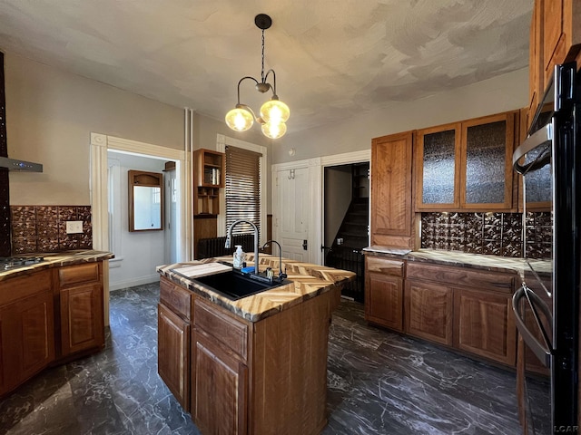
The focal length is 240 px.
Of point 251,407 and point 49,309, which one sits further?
point 49,309

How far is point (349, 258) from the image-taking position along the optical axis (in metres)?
4.29

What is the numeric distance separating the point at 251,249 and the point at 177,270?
268cm

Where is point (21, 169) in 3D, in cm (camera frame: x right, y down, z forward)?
(-244, -43, 221)

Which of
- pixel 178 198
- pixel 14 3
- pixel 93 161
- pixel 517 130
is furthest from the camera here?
pixel 178 198

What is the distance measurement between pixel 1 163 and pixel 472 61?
14.3 feet

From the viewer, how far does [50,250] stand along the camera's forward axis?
8.55 ft

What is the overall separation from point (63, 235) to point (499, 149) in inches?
183

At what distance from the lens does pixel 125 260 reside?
4359 millimetres

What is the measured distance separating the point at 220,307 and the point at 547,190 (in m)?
1.51

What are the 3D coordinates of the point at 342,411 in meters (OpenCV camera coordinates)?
(0.37, 1.40, 1.75)

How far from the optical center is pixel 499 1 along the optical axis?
172 cm

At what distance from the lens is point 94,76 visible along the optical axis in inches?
109

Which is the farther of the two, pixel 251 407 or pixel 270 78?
pixel 270 78

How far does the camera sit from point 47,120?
8.48ft

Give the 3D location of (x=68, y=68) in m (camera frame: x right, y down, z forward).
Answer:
(-2.39, -1.60, 2.62)

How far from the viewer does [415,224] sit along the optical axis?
115 inches

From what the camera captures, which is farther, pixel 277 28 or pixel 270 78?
pixel 270 78

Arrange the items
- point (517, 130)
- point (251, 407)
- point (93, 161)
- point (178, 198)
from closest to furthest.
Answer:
point (251, 407)
point (517, 130)
point (93, 161)
point (178, 198)

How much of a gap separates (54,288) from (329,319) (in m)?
2.42

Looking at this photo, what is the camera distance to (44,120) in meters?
2.56

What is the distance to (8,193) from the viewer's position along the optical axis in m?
2.36

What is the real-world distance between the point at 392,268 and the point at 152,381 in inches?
101
